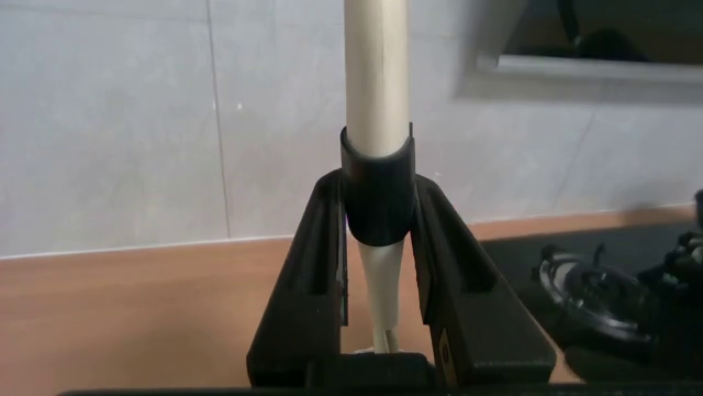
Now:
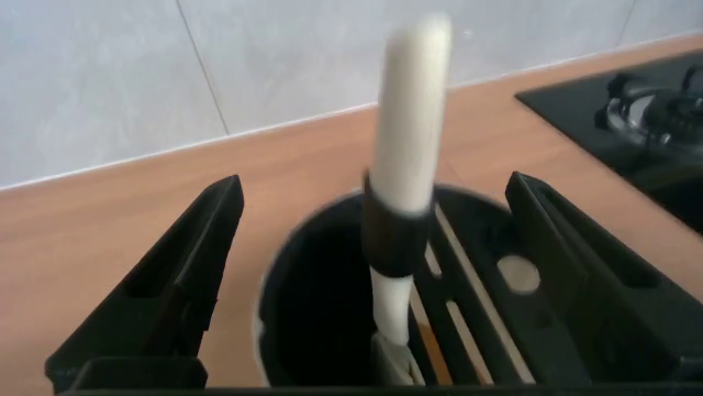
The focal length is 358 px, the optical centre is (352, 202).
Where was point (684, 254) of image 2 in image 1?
out of view
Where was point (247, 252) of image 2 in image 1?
[239, 361]
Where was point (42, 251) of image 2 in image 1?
[47, 333]
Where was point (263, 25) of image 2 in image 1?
[281, 161]
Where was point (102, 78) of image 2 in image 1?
[137, 181]
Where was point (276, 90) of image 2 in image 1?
[278, 209]
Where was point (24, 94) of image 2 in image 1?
[66, 183]
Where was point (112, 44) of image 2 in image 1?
[155, 158]
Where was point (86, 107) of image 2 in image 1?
[113, 200]
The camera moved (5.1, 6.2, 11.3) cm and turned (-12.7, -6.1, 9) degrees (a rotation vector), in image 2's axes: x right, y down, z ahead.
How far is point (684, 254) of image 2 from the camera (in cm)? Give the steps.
Match in image 1: out of view, so can't triangulate
Depth by eye ≈ 40.4 cm
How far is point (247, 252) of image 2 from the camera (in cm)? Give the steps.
Match in image 1: (239, 361)
Lens distortion: small
Without the rotation = (239, 361) rotated by (12.7, 6.1, -9) degrees = (304, 282)
Parallax in x = 304 − 247 = 57 px
Pixels from centre = 304 − 352 = -48 px
Depth = (focal length × move right − pixels from centre × move ahead) ÷ parallax = (358 × 5.1 − (-48) × 11.3) ÷ 57 = (1825.8 − (-542.4)) ÷ 57 = 2368.2 ÷ 57 = 41.5 cm
